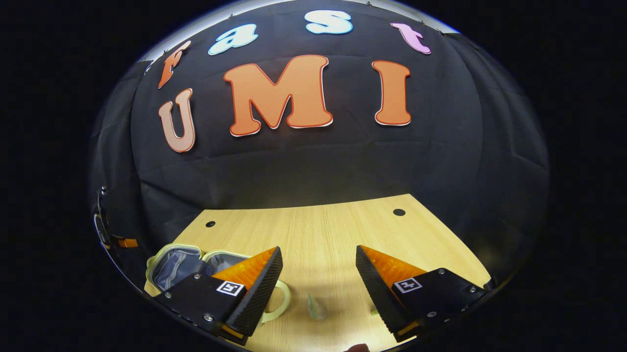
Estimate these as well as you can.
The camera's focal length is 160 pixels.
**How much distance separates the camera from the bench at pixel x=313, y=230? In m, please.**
It's 0.54 meters away.

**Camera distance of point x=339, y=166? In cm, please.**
Estimated at 60 centimeters.

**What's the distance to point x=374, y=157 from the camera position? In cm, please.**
58 centimeters or so.

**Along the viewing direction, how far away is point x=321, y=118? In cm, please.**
49 centimeters from the camera.

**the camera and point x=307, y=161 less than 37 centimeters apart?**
No

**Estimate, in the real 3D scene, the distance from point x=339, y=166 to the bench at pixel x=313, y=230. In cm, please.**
I'd say 29 centimeters.

